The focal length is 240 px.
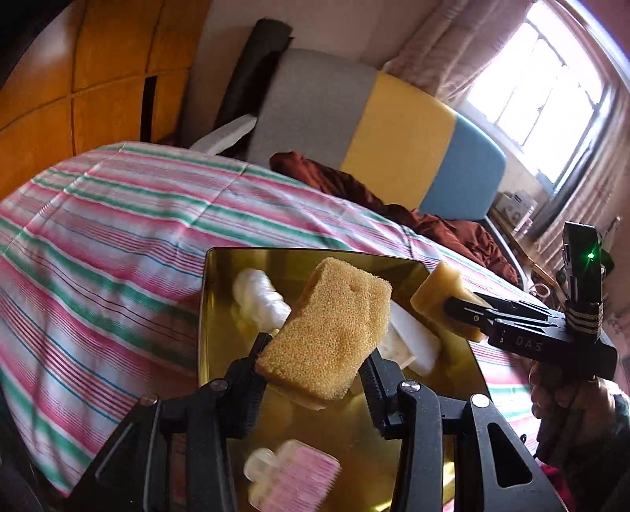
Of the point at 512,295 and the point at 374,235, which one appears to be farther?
the point at 512,295

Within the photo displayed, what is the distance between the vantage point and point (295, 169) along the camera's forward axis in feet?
1.549

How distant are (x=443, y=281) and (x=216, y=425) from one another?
8.37 inches

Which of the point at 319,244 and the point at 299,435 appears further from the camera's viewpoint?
the point at 319,244

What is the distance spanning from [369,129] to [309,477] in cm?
98.0

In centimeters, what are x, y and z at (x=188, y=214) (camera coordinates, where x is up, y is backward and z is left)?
(8.6, -30.4, 17.7)

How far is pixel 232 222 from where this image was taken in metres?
0.324

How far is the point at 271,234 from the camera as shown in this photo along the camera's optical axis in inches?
13.04

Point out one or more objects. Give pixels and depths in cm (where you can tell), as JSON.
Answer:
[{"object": "pink comb", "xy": [299, 473], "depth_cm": 12.5}, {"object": "yellow sponge", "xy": [331, 331], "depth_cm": 9.1}, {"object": "white bar", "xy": [414, 343]}, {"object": "gold tray", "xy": [221, 323], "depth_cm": 22.1}]

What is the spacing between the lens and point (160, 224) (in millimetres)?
276

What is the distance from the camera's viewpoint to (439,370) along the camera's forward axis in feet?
0.856

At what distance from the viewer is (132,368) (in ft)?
0.525

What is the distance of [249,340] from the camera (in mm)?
220

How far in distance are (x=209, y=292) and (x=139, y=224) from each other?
6.53 inches

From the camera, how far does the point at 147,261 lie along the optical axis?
23.4 cm

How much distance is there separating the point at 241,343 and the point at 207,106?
1.253 meters

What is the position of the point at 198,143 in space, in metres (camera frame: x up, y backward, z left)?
(0.342, -0.506, 0.296)

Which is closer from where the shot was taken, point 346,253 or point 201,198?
point 346,253
